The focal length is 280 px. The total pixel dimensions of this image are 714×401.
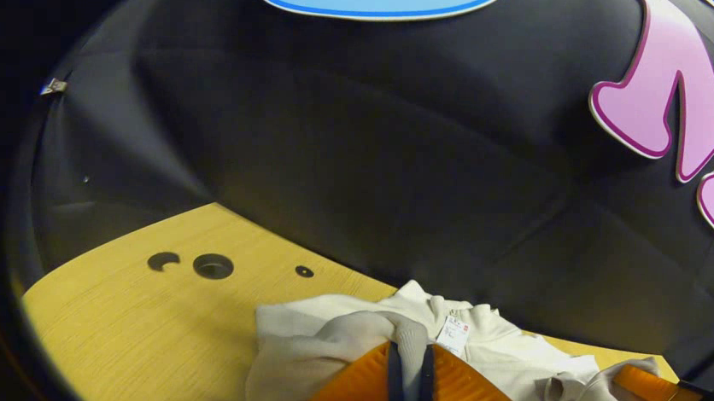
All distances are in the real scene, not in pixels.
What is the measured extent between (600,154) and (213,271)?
46.0cm

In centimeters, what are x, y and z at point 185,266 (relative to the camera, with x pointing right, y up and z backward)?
(-22.7, -8.6, -29.5)

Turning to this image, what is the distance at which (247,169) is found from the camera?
1.140 ft

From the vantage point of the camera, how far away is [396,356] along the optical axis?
0.11 meters

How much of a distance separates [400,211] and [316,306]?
15.5 cm

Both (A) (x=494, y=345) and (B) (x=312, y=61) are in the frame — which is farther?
(A) (x=494, y=345)

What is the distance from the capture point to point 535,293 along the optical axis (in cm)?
27.8

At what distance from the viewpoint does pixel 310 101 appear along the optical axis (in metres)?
0.27

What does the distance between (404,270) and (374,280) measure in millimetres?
62

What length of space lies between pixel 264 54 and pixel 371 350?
329 millimetres

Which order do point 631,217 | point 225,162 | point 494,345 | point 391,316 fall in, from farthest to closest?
point 225,162
point 494,345
point 631,217
point 391,316

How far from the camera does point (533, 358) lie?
254 millimetres

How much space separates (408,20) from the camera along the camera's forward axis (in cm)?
19.6

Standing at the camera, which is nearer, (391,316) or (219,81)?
(391,316)

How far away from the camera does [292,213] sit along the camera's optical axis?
0.36 meters

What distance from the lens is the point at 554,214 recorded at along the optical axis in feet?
0.75

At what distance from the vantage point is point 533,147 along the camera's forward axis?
21.0 centimetres

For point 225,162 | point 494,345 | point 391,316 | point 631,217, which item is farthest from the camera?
point 225,162

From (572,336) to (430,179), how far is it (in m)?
0.39

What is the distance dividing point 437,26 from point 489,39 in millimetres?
48

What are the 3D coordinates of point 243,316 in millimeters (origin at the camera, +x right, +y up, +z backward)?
(-130, -135, -256)

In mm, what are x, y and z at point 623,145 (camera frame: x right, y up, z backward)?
(247, 72, -164)

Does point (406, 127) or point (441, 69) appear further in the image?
point (406, 127)
